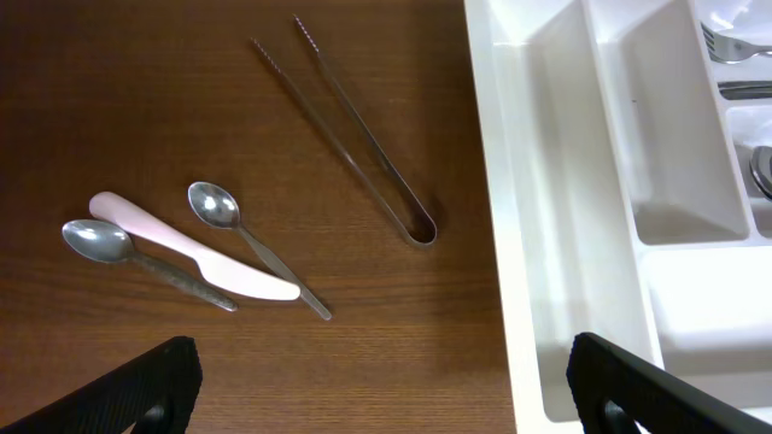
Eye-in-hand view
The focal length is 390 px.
I need the approach-axis distance from the fingertips to the silver spoon at (212, 203).
18.7 centimeters.
I need the approach-axis distance from the fingertips to the shiny metal utensil at (422, 239).
19.1 centimeters.
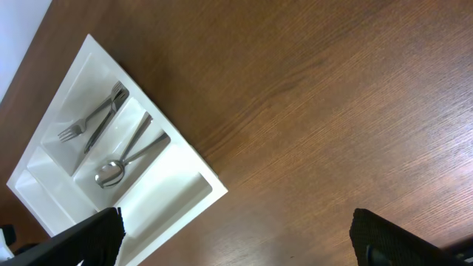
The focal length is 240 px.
I need the approach-axis distance from the fingertips to the tray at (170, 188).
29.7 centimeters.
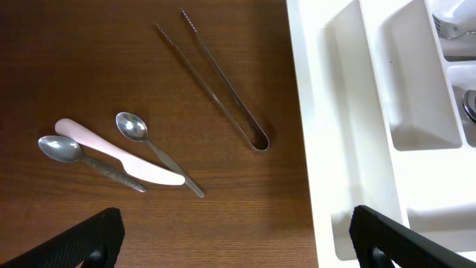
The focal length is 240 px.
I need the approach-axis distance from the fingertips to the shiny metal utensil at (260, 147).
19.1 centimeters.
